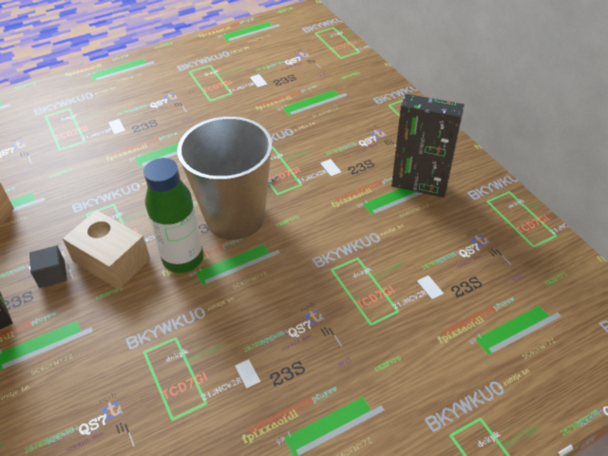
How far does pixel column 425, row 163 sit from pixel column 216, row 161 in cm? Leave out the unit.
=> 22.0
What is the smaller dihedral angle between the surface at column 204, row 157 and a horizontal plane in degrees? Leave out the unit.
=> 82
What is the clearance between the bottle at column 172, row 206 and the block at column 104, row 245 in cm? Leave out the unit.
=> 1.1
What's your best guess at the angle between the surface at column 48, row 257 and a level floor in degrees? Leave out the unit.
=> 0
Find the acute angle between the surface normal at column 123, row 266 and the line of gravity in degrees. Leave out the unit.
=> 90
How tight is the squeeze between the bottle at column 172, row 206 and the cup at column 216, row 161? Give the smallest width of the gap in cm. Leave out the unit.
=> 0.9
